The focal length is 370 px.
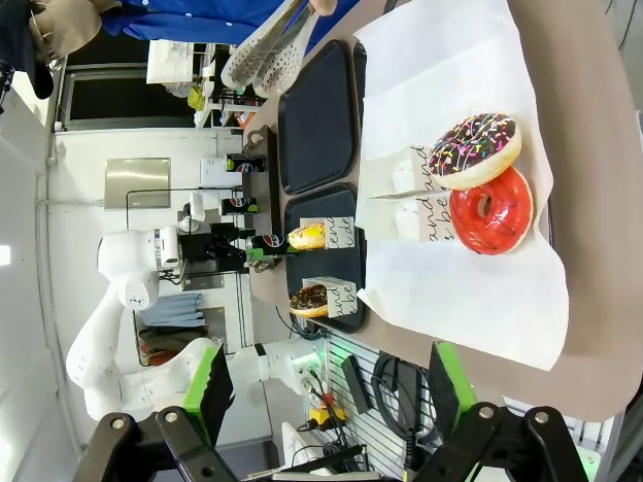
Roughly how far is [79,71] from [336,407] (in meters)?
5.397

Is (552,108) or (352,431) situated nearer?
(552,108)

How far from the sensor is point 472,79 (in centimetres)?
36.0

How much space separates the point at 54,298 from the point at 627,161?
204.44 inches

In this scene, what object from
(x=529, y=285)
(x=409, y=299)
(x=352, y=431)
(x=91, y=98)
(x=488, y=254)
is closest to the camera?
(x=529, y=285)

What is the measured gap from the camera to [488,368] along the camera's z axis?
0.377m

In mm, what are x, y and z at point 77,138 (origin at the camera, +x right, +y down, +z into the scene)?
(-3187, -1358, 4032)

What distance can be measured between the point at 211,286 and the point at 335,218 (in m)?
4.334

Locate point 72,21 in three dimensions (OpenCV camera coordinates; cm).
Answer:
(-46.3, -41.4, 49.7)

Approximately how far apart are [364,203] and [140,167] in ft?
15.101

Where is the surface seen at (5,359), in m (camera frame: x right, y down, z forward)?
(-3.097, 1.151, 2.564)

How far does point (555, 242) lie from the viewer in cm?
29.9

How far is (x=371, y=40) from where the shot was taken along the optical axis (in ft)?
1.651

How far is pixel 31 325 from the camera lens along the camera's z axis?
10.559ft

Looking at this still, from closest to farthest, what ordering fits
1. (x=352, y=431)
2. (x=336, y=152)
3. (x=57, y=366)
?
(x=336, y=152), (x=352, y=431), (x=57, y=366)

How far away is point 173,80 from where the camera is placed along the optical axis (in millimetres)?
2408

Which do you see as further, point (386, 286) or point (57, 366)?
point (57, 366)

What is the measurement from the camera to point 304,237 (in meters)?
0.645

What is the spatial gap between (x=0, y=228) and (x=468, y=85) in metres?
4.165

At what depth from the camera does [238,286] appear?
4783 millimetres

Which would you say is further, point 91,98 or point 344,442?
point 91,98

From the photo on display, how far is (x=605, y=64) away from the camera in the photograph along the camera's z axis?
22.7 cm

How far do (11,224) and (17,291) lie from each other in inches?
28.66
